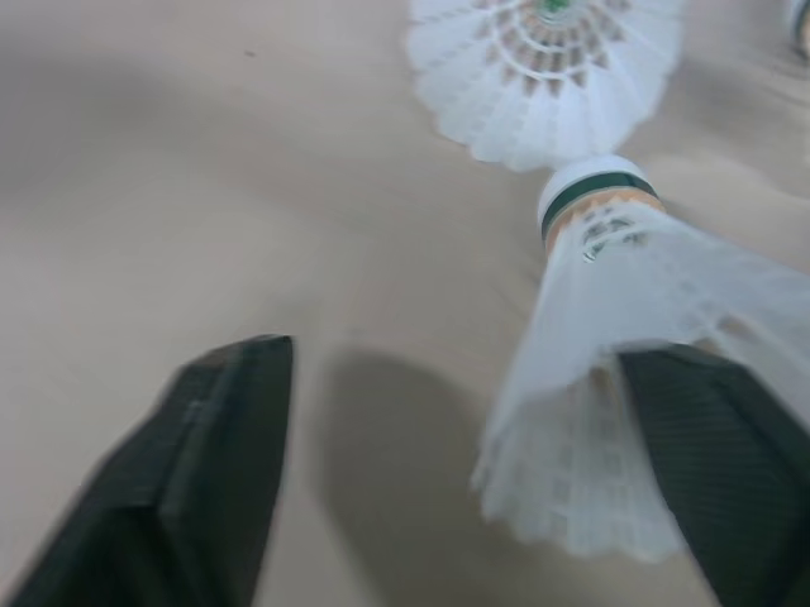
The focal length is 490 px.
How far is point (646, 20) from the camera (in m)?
0.142
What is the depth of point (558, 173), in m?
0.126
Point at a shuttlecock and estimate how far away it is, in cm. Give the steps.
Pixel: (535, 82)
Opposite edges: (417, 85), (665, 85)
Apparent size = 665 - 417 = 248 px
Real size ~ 7.7 cm
Depth = focal length * real size / apparent size = 490 * 7.7 / 248 = 15.2 cm
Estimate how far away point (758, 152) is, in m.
0.144
